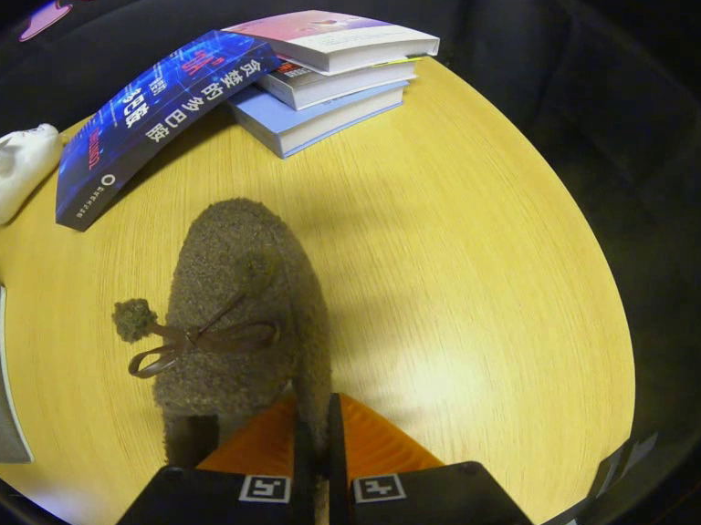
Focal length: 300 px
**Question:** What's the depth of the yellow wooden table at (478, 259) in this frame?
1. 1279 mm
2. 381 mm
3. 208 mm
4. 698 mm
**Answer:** 3

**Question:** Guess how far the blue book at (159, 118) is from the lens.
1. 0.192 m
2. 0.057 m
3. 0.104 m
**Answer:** 1

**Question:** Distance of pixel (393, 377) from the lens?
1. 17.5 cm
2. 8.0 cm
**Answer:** 1

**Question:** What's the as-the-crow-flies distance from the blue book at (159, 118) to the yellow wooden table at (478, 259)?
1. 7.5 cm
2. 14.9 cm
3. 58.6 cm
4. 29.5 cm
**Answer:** 4

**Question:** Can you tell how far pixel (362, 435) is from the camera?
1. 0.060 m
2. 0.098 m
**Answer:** 2

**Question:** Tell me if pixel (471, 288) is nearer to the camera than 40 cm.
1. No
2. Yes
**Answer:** 2

